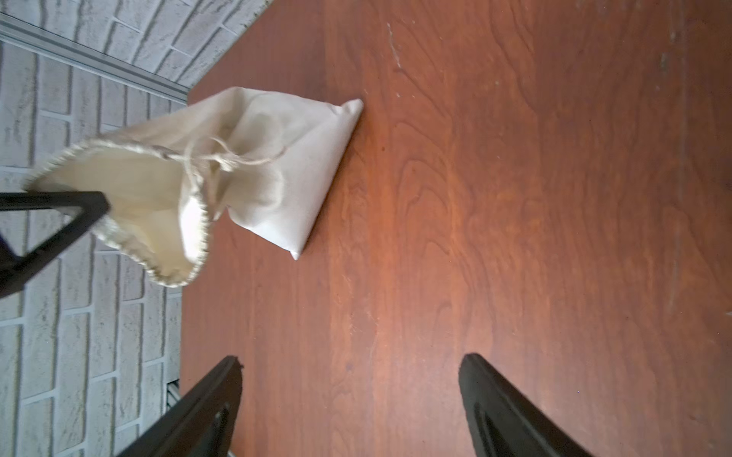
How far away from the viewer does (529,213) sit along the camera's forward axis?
0.19m

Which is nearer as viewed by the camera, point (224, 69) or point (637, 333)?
point (637, 333)

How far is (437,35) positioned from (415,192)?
0.14 m

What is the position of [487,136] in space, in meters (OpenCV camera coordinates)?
(0.108, -0.066, 0.206)

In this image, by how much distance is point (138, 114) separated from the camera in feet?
2.13

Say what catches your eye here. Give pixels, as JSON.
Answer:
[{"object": "pale cord", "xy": [214, 158]}]

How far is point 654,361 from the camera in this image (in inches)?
5.68

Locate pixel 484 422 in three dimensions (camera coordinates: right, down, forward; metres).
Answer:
(0.042, 0.058, 0.081)

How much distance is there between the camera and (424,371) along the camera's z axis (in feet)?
0.75

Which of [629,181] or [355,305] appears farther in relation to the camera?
[355,305]

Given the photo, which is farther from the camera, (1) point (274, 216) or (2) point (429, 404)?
(1) point (274, 216)

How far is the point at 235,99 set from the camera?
10.24 inches

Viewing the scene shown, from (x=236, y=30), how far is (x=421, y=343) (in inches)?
24.72

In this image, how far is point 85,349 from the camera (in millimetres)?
551

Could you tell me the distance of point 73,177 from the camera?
0.606ft

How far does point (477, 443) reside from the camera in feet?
0.27

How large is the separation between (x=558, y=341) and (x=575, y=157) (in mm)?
116

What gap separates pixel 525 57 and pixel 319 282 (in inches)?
11.10
